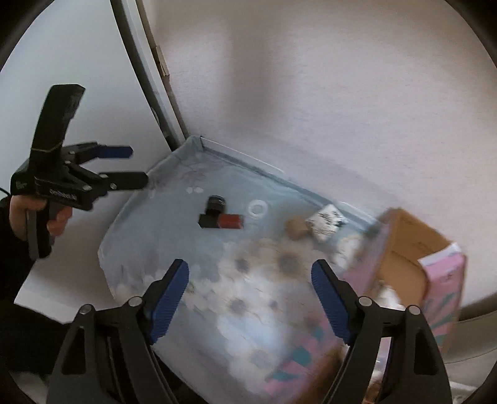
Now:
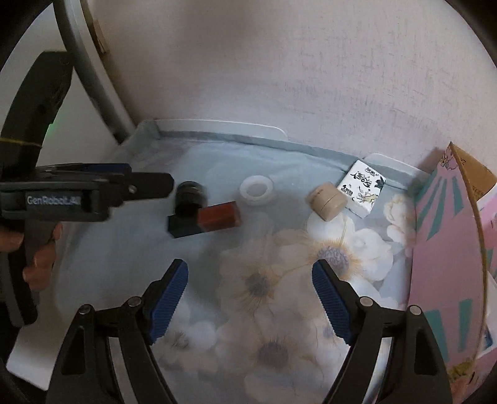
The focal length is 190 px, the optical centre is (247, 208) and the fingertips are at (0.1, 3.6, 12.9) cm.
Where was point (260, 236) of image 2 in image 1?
[250, 238]
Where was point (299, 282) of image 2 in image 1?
[266, 271]
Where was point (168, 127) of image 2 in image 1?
[209, 145]
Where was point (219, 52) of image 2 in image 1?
[248, 112]
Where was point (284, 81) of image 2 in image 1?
[287, 142]
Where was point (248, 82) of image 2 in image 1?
[265, 136]
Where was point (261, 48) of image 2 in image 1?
[275, 118]
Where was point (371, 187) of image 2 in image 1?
[331, 225]
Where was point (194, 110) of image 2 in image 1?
[229, 141]
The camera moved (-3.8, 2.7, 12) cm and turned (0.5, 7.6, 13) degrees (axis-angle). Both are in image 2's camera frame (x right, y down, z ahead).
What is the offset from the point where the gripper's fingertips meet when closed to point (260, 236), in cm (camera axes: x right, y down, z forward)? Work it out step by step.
Match in image 1: (250, 238)
Lens distortion: small
Without the rotation = (250, 238) rotated by (-0.5, -7.6, -13) degrees = (232, 241)
Disparity in x = 232 - 260 = -28 px
Pixels from centre = 232 - 247 = -15 px
Depth = (focal length × move right - pixels from centre × move ahead) / disparity = (190 × (-3.8) - (-15) × 12) / (-28) = (-722 - (-180)) / (-28) = -542 / (-28) = 19.4 cm
Right of the camera = (x - centre x) × depth / focal length = (260 - 247) × 19.4 / 190 = 1.3 cm
Down from the camera = (y - centre y) × depth / focal length = (236 - 208) × 19.4 / 190 = 2.9 cm
Offset = (right, down, depth) - fingertips = (1.3, 2.9, 19.4) - (0.1, 3.6, 12.9) = (1.2, -0.7, 6.5) cm
Is that point where the fingertips would close? no
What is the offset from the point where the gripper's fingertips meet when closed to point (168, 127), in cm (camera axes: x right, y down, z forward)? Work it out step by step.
Match in image 1: (209, 145)
Lens distortion: too large to triangulate
Depth by eye ≈ 28.0 cm
Right of the camera ≈ -13.4 cm
Down from the camera ≈ -13.7 cm
Offset = (right, down, depth) - fingertips = (-13.4, -13.7, 28.0) - (0.1, 3.6, 12.9) = (-13.5, -17.3, 15.1) cm
Is that point where the fingertips would close? no
